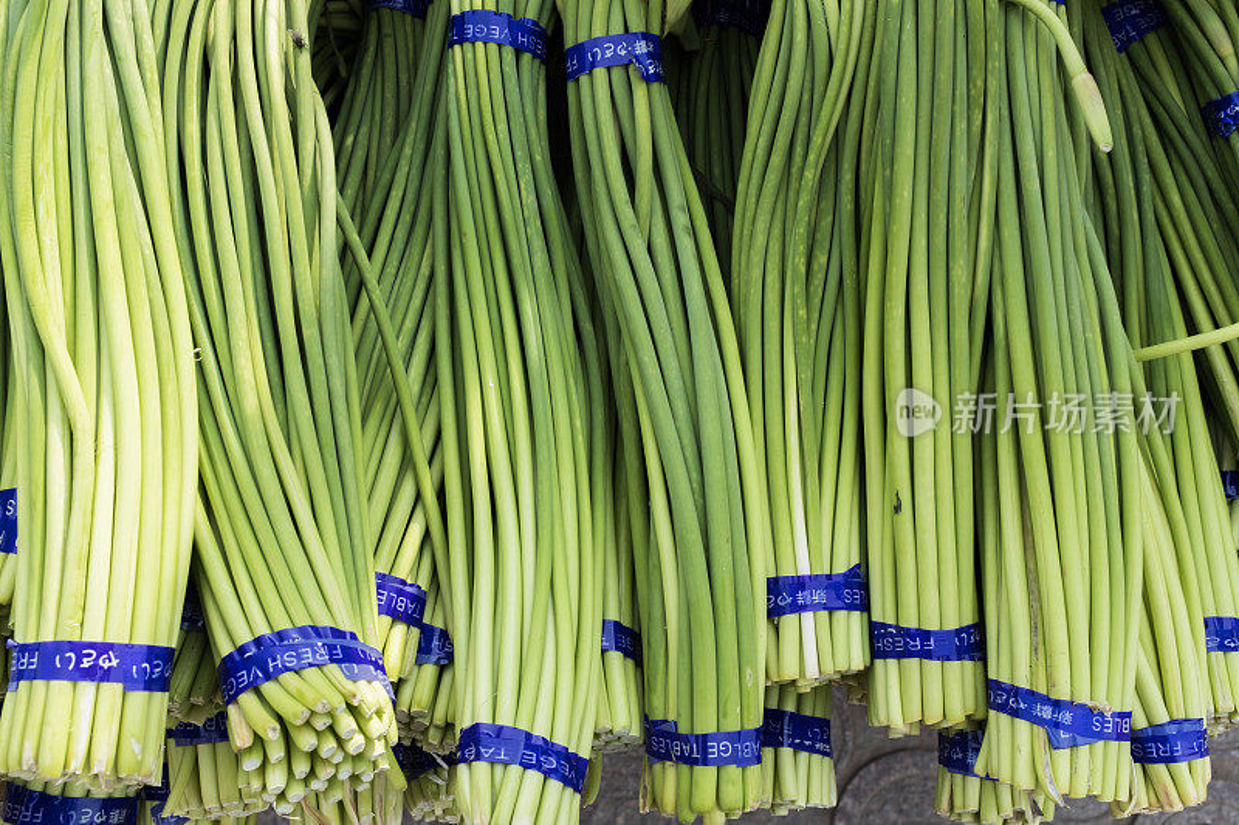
please estimate depth for the bundle of green stems near (798, 751)
Round it.
It's 69 centimetres away.

Is point (408, 229) at a shallower depth than the blue tape band near (298, 658)? Yes or no?
no

Is point (414, 98) more distant from the camera than 35 centimetres? Yes or no?
yes

Estimate the distance that separates the blue tape band near (298, 658) and the bundle of green stems near (798, 751). Round it.
Just about 23 centimetres.

Quick one: depth of point (479, 78)? Round it.
73 centimetres.

Compute the depth of point (1184, 678) in camera coordinates. Round it.
It's roughly 66 centimetres from the lens.

